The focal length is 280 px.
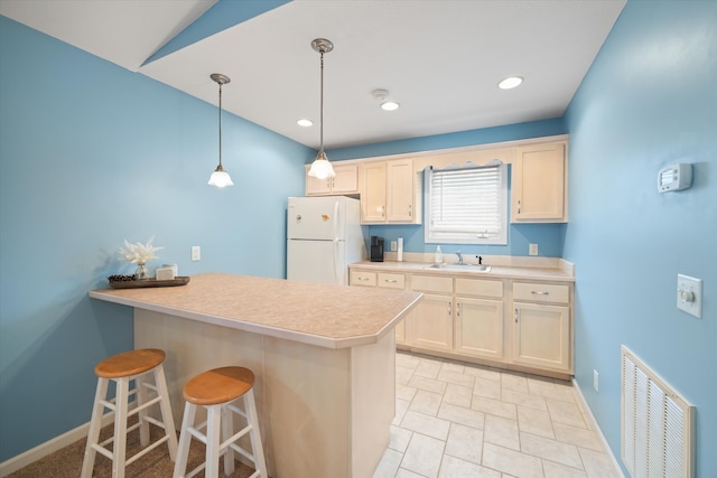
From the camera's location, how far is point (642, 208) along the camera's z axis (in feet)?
4.16

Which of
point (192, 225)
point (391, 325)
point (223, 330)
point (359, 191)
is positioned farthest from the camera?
point (359, 191)

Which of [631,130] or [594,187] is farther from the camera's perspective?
[594,187]

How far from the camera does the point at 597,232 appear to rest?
6.01 ft

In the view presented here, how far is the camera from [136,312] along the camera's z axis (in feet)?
6.72

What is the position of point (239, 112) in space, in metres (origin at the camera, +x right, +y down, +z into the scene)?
(-1.18, -1.25, 2.80)

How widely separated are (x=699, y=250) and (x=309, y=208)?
2937 mm

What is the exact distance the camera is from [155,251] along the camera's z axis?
2.17 metres

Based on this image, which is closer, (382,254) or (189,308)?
(189,308)

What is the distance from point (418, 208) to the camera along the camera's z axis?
134 inches

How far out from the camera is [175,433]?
1672 millimetres

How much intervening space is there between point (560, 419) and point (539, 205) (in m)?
1.80

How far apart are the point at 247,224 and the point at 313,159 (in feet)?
4.91

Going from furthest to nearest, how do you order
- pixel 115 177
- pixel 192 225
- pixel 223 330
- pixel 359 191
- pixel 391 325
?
1. pixel 359 191
2. pixel 192 225
3. pixel 115 177
4. pixel 223 330
5. pixel 391 325

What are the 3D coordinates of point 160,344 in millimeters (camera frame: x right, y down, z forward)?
(-1327, 707, 1900)

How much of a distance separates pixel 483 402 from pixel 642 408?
120cm

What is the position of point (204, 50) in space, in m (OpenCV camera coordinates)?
(-1.00, -1.23, 1.84)

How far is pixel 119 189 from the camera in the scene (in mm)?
2014

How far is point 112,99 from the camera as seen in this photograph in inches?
77.7

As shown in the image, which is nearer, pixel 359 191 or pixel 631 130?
pixel 631 130

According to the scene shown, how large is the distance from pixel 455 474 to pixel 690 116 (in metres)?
1.92

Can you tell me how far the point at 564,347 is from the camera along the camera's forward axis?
2455 mm

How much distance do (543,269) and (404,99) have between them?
2195 millimetres
